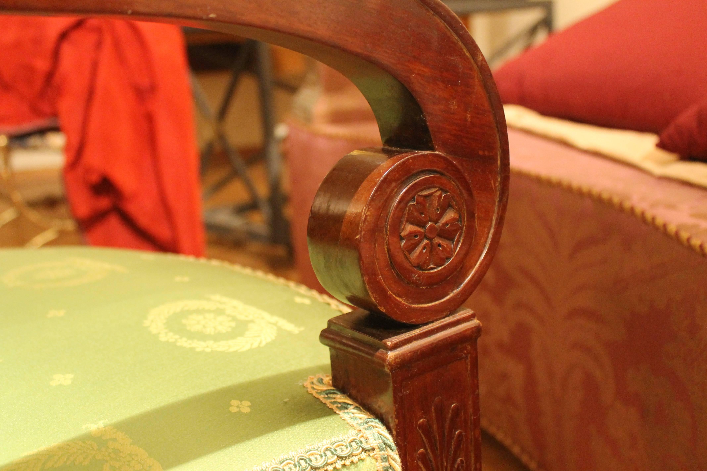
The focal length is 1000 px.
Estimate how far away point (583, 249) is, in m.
0.615
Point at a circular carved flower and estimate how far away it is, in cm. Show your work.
Pixel: (430, 229)
Endpoints: (425, 269), (435, 188)
Apparent size = sqrt((435 - 425)^2 + (269 - 188)^2) = 82 px
True size ≈ 3.5 cm
Depth = focal length * true size / apparent size = 1000 * 3.5 / 82 = 42.7 cm
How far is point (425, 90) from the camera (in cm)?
42.9
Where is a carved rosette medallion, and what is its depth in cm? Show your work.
Pixel: (430, 229)
Endpoints: (423, 286), (438, 173)
Apparent size = sqrt((438 - 423)^2 + (286 - 173)^2) = 114 px
True size ≈ 4.9 cm
Depth = focal length * true size / apparent size = 1000 * 4.9 / 114 = 43.0 cm
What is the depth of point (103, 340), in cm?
51.8
